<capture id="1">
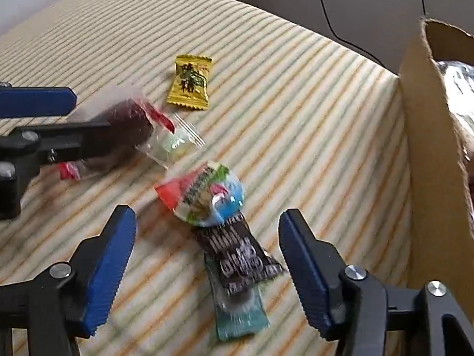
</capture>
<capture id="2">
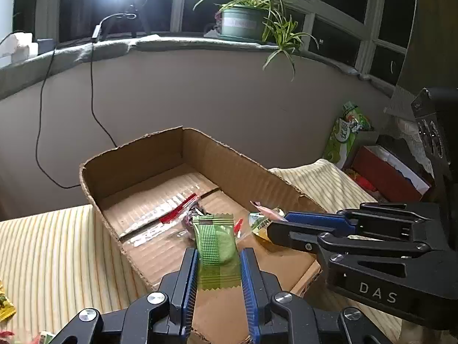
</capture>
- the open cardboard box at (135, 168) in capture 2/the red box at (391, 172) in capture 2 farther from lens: the red box
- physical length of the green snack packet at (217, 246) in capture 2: 43 mm
